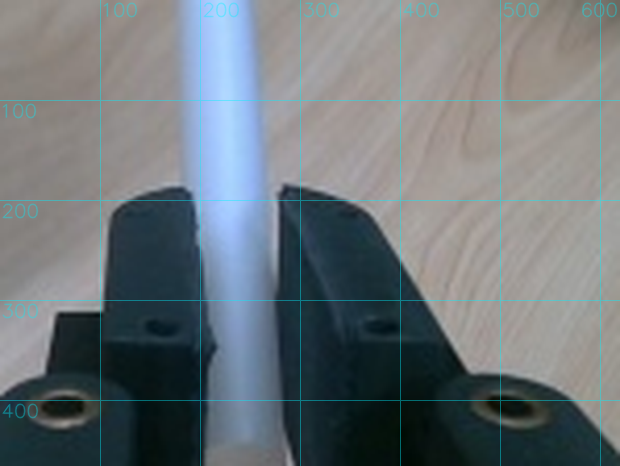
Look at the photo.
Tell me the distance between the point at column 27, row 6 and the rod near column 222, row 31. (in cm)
Close to 15.8 centimeters.

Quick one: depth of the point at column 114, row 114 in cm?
It's about 24.7 centimeters away.

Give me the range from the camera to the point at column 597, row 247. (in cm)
Close to 25.8 centimeters.

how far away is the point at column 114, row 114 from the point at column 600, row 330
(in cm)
roughly 13.7 centimeters

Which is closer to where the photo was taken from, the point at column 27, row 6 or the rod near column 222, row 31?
The nearer one is the rod near column 222, row 31.

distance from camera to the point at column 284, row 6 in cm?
About 29.8 centimeters from the camera.

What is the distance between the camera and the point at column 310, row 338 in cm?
Maybe 9.0 centimeters.

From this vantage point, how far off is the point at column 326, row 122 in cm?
Maybe 26.5 centimeters.

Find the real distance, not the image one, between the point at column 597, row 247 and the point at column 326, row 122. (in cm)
Straight line: 7.9 centimeters.

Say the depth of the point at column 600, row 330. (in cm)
Depth: 23.8 centimeters.

